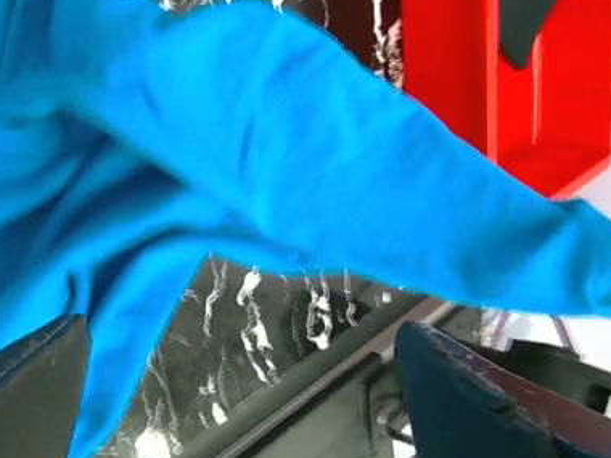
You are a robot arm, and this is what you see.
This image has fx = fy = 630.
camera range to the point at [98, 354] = 29.0 cm
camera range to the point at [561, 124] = 68.2 cm
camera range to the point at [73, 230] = 25.8 cm
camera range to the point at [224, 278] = 37.3 cm
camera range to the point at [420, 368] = 13.3 cm
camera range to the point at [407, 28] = 47.8 cm
